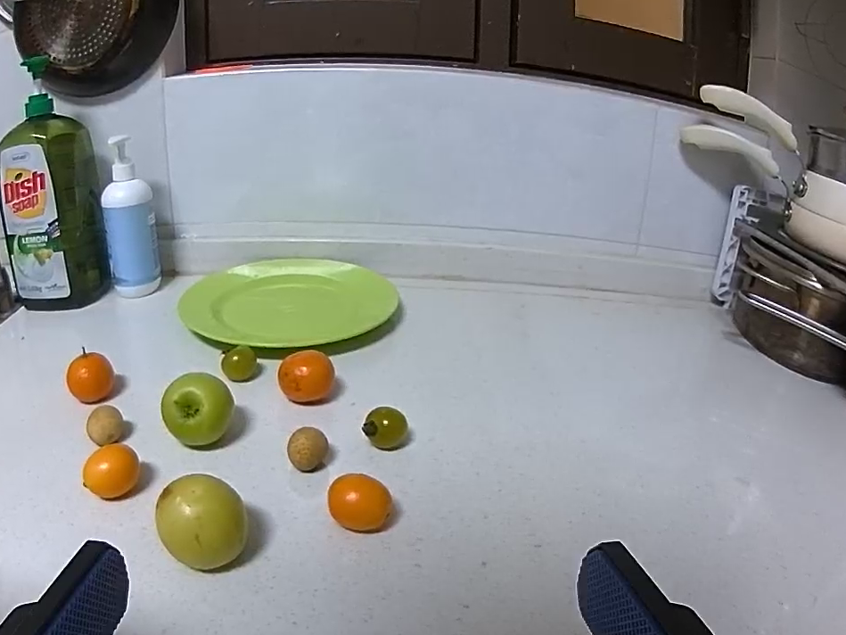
To grasp the kumquat, what opening width is needed? Roughly is fine. 37 millimeters.
The yellow-green apple or the plate: which one is nearer the camera? The yellow-green apple.
Quick one: depth of the kumquat? Roughly is fine. 291 millimeters.
